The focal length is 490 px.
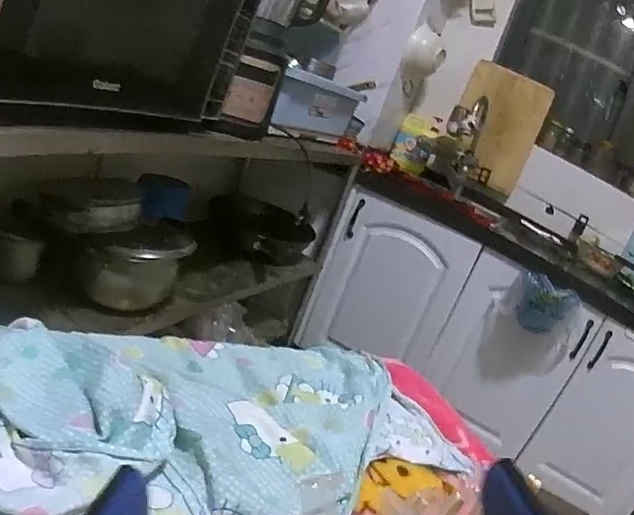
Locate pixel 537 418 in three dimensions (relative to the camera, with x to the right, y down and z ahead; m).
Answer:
(0.664, 0.455, 1.314)

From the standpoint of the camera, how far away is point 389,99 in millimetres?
1694

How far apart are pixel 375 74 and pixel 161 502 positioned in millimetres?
1596

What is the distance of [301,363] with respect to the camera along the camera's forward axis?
24.97 inches

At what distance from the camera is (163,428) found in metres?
0.385

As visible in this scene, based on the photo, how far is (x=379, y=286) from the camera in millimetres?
1480

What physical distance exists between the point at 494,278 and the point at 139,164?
988 mm

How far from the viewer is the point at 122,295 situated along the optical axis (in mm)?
833

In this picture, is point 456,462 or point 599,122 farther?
point 599,122

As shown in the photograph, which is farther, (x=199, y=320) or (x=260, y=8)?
(x=199, y=320)

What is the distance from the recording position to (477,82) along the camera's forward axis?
1.749m

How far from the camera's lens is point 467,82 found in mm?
1794

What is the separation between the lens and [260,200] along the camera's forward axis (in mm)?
1550

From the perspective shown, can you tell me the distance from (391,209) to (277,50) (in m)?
0.650

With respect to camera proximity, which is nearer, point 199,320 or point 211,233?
point 199,320

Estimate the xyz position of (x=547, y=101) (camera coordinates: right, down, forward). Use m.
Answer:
(0.855, -0.621, 1.665)

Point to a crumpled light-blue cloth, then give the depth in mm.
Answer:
(53, 432), 326 mm

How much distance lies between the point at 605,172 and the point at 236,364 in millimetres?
1675
